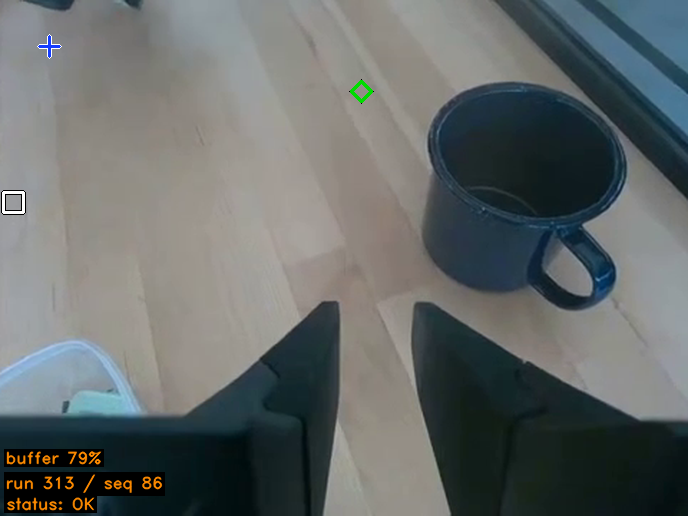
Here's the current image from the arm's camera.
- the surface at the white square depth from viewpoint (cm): 34.5
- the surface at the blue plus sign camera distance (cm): 44.2
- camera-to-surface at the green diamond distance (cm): 40.4
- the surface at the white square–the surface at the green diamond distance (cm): 29.3
